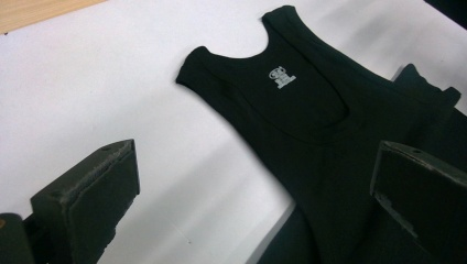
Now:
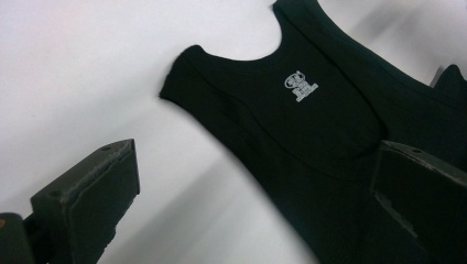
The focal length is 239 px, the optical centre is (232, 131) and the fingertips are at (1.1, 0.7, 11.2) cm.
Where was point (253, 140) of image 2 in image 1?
[244, 114]
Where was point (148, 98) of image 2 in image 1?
[167, 83]
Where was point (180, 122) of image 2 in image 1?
[191, 100]
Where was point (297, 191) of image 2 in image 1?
[277, 151]
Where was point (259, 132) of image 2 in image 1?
[248, 109]
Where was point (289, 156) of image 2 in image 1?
[271, 126]
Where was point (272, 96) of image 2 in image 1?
[259, 84]
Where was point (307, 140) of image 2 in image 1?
[285, 115]
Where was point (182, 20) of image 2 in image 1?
[192, 28]
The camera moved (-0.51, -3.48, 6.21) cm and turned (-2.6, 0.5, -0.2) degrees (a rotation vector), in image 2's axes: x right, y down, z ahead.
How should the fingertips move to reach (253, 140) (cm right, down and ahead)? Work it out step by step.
Match in image 1: (244, 114)
Lens distortion: small
With the camera's turn undone = (244, 114) rotated by (2.6, -0.5, 0.2) degrees = (242, 103)
Parallax in y = 103 - 140 = -37 px
Pixels from centre = 103 - 131 = -28 px
Depth = (focal length * move down - pixels from centre * move ahead) / parallax = (239 * (-3.48) - (-28) * 6.21) / (-37) = (-831.72 - (-173.88)) / (-37) = -657.84 / (-37) = 17.8 cm
Right of the camera = (x - centre x) * depth / focal length = (253 - 232) * 17.8 / 239 = 1.6 cm
Down from the camera = (y - centre y) * depth / focal length = (140 - 131) * 17.8 / 239 = 0.7 cm
From the fingertips = (right, down, depth) - fingertips = (1.6, 0.7, 17.8) - (1.1, 0.7, 11.2) = (0.5, 0.0, 6.6) cm
Would the fingertips close on that exact spot? no
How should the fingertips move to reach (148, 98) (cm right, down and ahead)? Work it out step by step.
Match in image 1: (167, 83)
Lens distortion: small
With the camera's turn undone = (167, 83) rotated by (2.6, -0.5, 0.2) degrees = (164, 71)
Parallax in y = 71 - 98 = -27 px
Pixels from centre = 71 - 131 = -60 px
Depth = (focal length * move down - pixels from centre * move ahead) / parallax = (239 * (-3.48) - (-60) * 6.21) / (-27) = (-831.72 - (-372.6)) / (-27) = -459.12 / (-27) = 17.0 cm
Right of the camera = (x - centre x) * depth / focal length = (148 - 232) * 17.0 / 239 = -6.0 cm
Down from the camera = (y - centre y) * depth / focal length = (98 - 131) * 17.0 / 239 = -2.3 cm
From the fingertips = (right, down, depth) - fingertips = (-6.0, -2.3, 17.0) - (1.1, 0.7, 11.2) = (-7.1, -3.0, 5.8) cm
Would the fingertips close on that exact spot? no
